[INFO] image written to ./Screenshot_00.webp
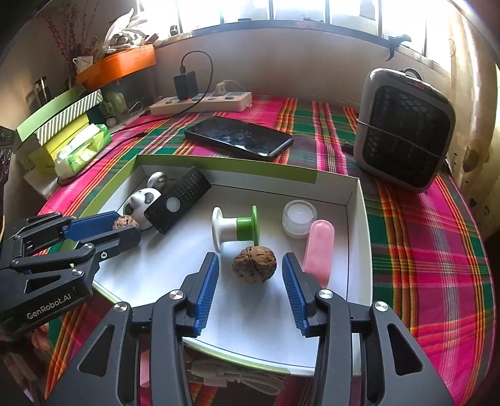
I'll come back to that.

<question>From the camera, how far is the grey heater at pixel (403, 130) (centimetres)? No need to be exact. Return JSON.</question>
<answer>{"answer_cm": 14}</answer>
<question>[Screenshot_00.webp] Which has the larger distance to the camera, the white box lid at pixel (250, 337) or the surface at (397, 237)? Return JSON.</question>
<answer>{"answer": "surface at (397, 237)"}</answer>
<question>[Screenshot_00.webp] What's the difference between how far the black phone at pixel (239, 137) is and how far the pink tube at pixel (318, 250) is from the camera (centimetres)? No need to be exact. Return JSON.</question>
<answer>{"answer_cm": 14}</answer>
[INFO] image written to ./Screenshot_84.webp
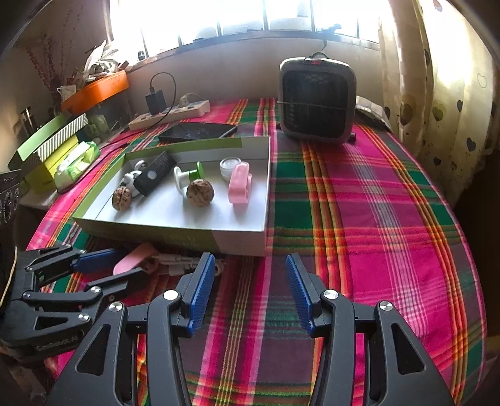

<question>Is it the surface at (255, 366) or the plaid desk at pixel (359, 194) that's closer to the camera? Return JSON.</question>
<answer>{"answer": "surface at (255, 366)"}</answer>
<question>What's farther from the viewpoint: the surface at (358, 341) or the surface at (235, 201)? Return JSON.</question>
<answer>{"answer": "surface at (235, 201)"}</answer>
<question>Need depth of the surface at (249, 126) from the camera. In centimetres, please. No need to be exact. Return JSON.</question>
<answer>{"answer_cm": 34}</answer>
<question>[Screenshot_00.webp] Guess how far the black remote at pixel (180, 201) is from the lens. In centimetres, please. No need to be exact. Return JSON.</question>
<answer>{"answer_cm": 16}</answer>
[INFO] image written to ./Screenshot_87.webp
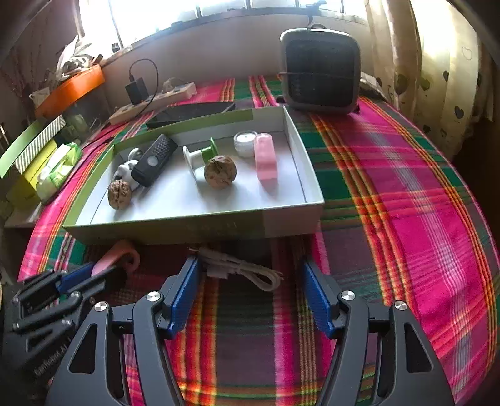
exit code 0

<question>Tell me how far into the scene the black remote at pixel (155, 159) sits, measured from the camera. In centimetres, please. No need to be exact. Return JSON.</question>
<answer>{"answer_cm": 19}</answer>
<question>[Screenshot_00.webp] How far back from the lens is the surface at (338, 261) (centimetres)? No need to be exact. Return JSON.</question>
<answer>{"answer_cm": 13}</answer>
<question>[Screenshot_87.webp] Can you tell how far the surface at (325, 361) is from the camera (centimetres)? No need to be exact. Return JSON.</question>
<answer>{"answer_cm": 8}</answer>
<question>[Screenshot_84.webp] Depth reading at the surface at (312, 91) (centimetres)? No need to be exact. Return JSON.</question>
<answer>{"answer_cm": 22}</answer>
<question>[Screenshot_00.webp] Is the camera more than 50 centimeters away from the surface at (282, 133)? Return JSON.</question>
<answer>{"answer": false}</answer>
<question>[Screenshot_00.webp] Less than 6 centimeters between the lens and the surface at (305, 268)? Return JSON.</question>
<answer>{"answer": false}</answer>
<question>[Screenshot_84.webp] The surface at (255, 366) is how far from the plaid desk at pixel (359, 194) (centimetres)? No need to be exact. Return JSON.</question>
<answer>{"answer_cm": 20}</answer>
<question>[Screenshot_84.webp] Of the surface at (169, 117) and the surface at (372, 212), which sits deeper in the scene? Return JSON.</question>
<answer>{"answer": "surface at (169, 117)"}</answer>
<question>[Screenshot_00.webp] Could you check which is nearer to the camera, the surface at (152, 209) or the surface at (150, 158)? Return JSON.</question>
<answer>{"answer": "surface at (152, 209)"}</answer>
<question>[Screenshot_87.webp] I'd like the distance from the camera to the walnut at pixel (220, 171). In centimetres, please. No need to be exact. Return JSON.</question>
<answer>{"answer_cm": 15}</answer>
